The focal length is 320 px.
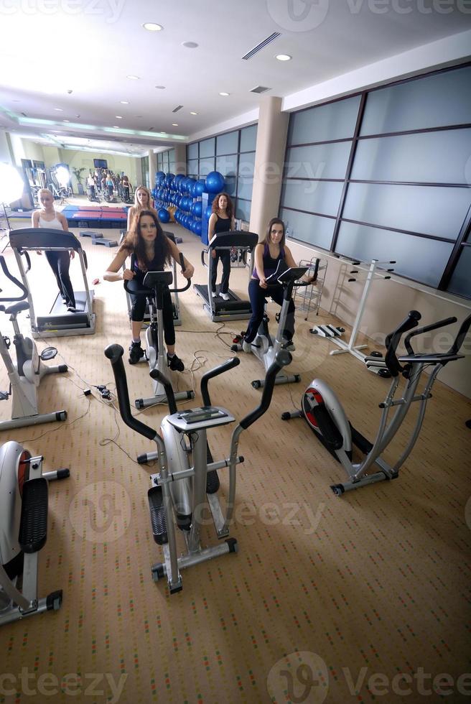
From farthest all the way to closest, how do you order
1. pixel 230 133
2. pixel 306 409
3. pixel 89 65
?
pixel 230 133 > pixel 89 65 > pixel 306 409

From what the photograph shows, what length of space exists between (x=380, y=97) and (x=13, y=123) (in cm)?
1181

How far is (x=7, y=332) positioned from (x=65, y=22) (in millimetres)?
3234

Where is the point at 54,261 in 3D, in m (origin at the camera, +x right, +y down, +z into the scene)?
(-2.11, -1.06, 3.74)

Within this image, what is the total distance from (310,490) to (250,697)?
102cm

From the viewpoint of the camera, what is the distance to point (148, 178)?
20.0m

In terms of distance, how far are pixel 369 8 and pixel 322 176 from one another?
2.58 meters

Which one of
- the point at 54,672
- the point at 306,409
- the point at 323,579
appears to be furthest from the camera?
the point at 306,409

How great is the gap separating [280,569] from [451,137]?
4023mm

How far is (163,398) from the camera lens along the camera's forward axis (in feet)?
8.77

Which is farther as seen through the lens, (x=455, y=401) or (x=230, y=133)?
(x=230, y=133)

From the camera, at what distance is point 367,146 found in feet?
13.6

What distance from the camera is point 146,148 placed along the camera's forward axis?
16.0m

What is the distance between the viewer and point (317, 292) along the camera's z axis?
5.14m

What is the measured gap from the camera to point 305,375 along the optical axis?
3.28 metres

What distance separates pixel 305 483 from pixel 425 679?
97 cm

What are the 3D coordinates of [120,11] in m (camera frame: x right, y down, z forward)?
(-1.02, -3.04, 2.85)

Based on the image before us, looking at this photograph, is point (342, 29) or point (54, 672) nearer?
point (54, 672)

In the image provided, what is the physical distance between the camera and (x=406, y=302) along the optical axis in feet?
12.0

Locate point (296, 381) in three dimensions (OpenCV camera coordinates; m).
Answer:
(0.60, 0.29, 3.14)

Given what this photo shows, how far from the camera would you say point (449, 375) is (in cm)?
327

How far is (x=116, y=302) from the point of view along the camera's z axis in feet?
15.7
